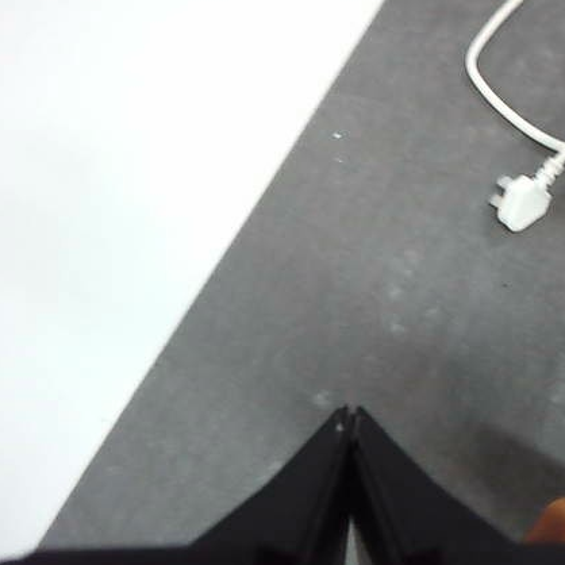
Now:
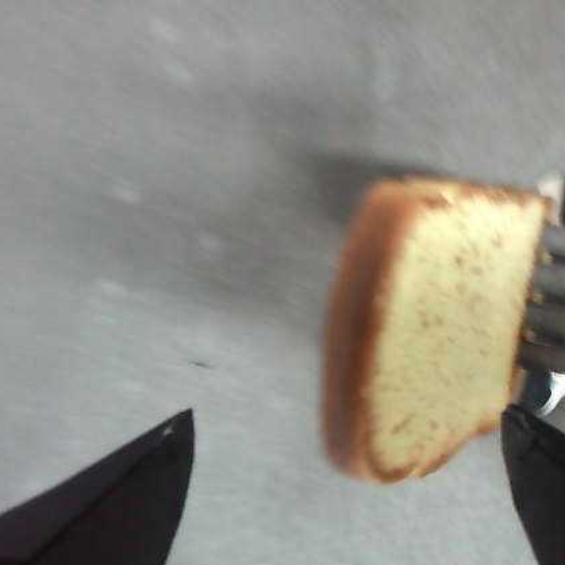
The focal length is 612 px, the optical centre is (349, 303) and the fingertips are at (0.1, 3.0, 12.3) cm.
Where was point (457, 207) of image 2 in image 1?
out of view
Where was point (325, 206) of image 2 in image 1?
[480, 470]
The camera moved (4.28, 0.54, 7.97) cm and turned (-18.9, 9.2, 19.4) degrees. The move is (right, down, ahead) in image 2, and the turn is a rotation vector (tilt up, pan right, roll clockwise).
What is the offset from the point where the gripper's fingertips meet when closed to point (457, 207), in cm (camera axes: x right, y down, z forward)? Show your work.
Same point in image 1: out of view, so can't triangulate
Depth by eye: about 20.5 cm
Right of the camera = (x - centre x) * depth / focal length = (457 - 349) * 20.5 / 612 = 3.6 cm
Down from the camera = (y - centre y) * depth / focal length = (207 - 303) * 20.5 / 612 = -3.2 cm
From the fingertips = (right, down, depth) - fingertips = (3.6, -3.2, 20.5) - (0.1, 3.0, 12.3) = (3.5, -6.2, 8.2) cm
Between the fingers? no
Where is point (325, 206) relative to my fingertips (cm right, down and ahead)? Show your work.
Same point in image 1: (480, 470)
Lens distortion: small
Corrected for the turn = (480, 470) rotated by (18.9, -9.2, -19.4) degrees = (391, 232)
Shift in x = 391 - 325 = 66 px
Pixels from centre = 391 - 349 = 42 px
Depth = (focal length * move right - pixels from centre * move ahead) / shift = (612 * 4.28 - 42 * 7.97) / 66 = (2619.36 - 334.74) / 66 = 2284.62 / 66 = 34.6 cm
Right of the camera = (x - centre x) * depth / focal length = (325 - 349) * 34.6 / 612 = -1.4 cm
Down from the camera = (y - centre y) * depth / focal length = (206 - 303) * 34.6 / 612 = -5.5 cm
From the fingertips = (right, down, depth) - fingertips = (-1.4, -5.5, 34.6) - (0.1, 3.0, 12.3) = (-1.5, -8.5, 22.3) cm
Between the fingers? no
